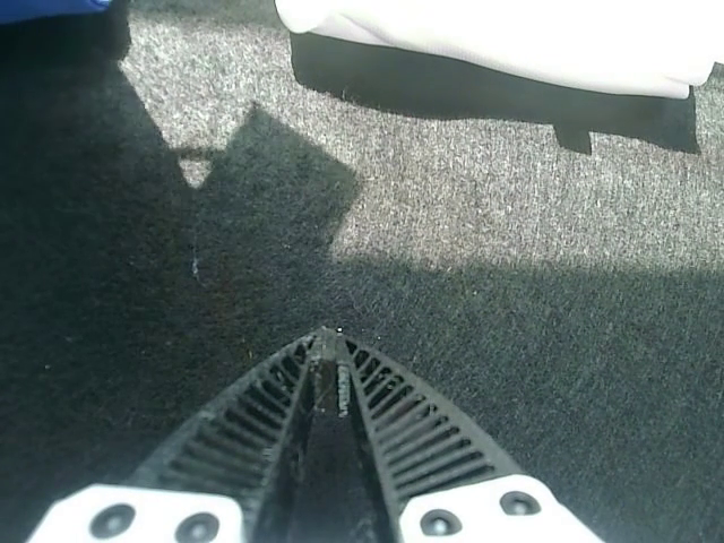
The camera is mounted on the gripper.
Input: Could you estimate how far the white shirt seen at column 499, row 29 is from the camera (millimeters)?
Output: about 166 mm
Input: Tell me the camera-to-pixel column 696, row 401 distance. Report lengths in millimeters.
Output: about 179 mm
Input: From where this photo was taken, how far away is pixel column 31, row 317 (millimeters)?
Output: about 135 mm
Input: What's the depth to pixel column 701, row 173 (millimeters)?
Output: about 198 mm
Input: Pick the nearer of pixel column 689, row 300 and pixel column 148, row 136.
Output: pixel column 148, row 136
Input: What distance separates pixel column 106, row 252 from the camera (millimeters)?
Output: about 142 mm
